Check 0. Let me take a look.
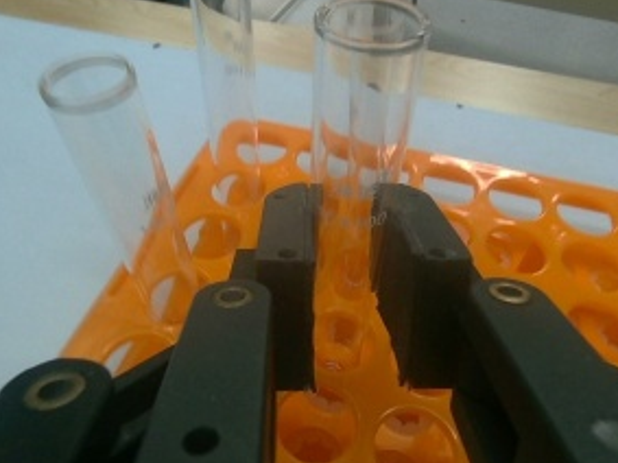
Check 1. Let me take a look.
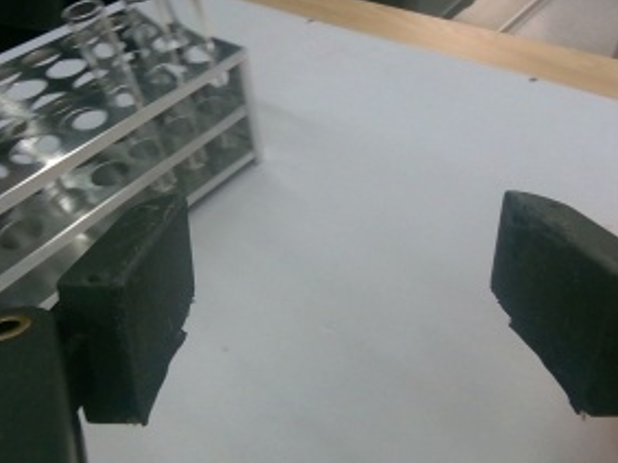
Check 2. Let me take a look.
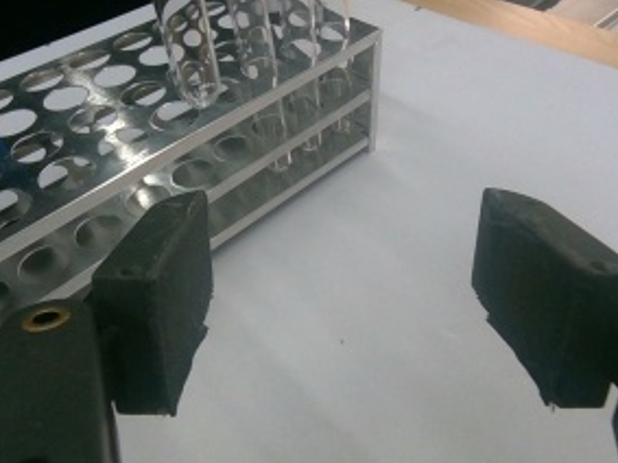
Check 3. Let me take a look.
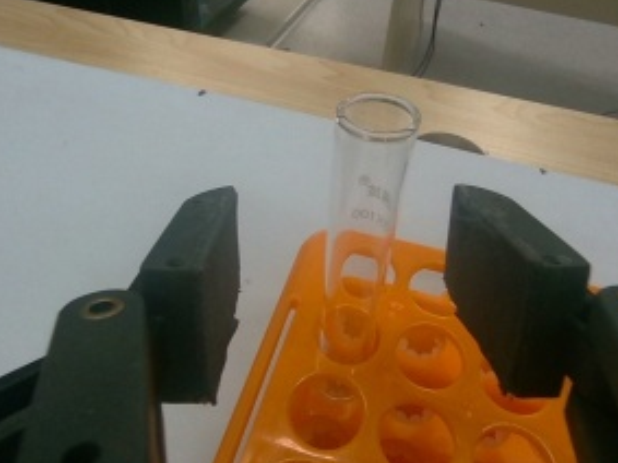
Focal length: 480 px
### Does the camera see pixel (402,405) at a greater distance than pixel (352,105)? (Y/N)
Y

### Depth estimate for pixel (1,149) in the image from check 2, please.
17.8 cm

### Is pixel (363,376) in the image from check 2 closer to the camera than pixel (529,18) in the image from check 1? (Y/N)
Y

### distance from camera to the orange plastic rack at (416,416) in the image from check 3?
11.7 cm

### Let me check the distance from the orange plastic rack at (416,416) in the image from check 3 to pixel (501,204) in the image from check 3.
5.8 cm

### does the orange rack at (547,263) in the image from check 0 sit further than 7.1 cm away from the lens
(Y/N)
Y

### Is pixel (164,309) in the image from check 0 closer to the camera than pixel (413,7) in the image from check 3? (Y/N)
Y

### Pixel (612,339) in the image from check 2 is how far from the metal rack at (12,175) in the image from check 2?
18.3 cm

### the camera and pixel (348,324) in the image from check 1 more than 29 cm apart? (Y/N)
N

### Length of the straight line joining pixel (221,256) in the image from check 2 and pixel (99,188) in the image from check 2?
8.0 cm

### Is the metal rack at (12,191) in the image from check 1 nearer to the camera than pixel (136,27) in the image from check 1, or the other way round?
the metal rack at (12,191) in the image from check 1

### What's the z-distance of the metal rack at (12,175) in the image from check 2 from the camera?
16.8 cm

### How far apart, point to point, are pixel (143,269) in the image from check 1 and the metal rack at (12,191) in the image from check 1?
13.4 cm

